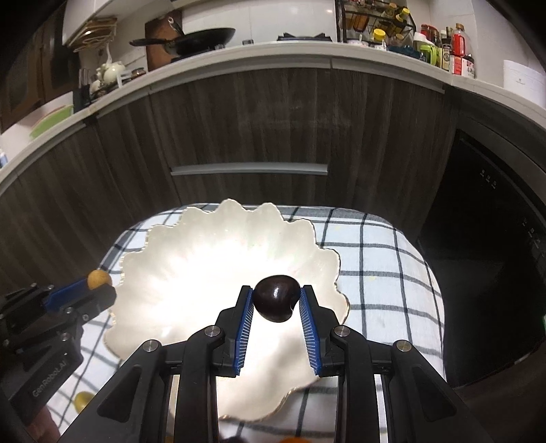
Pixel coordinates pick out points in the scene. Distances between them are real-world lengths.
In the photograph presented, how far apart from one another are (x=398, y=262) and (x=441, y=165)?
48.7 centimetres

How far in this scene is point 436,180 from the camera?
0.527m

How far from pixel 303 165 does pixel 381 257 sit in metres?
0.432

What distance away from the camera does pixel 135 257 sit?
24.3 centimetres

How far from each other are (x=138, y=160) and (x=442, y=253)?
116.3 cm

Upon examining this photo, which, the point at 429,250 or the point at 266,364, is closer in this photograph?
the point at 266,364

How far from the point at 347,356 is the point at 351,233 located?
11.28 inches

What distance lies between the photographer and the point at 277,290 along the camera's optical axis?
10.6 cm

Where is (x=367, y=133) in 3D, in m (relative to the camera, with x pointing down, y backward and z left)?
(-0.292, -0.514, -0.263)

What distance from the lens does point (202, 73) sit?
44.8cm

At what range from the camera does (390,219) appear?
0.708 m

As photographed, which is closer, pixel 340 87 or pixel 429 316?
pixel 429 316

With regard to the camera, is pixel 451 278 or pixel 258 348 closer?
pixel 258 348

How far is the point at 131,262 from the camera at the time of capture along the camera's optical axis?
9.32 inches

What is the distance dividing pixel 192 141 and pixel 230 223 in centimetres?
48.0

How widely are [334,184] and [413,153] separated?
0.933ft

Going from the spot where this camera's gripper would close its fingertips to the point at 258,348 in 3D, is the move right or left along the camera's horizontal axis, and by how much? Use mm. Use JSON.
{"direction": "left", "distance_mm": 20}

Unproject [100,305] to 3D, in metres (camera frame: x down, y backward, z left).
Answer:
(0.049, -0.102, 0.121)

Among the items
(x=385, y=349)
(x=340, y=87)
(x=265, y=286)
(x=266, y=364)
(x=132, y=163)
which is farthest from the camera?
(x=132, y=163)

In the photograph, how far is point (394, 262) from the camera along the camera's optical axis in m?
0.275

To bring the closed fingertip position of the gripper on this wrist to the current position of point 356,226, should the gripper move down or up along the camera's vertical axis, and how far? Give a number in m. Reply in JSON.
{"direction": "up", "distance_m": 0.051}

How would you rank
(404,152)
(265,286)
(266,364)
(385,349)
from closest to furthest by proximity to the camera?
1. (385,349)
2. (265,286)
3. (266,364)
4. (404,152)

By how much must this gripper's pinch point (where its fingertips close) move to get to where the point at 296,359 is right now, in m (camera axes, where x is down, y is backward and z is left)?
(0.085, -0.050, -0.019)

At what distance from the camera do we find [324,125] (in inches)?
20.78

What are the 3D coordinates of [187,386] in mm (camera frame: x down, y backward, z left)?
(45, -47, 26)

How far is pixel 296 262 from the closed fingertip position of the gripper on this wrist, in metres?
0.136

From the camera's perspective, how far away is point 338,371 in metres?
0.062
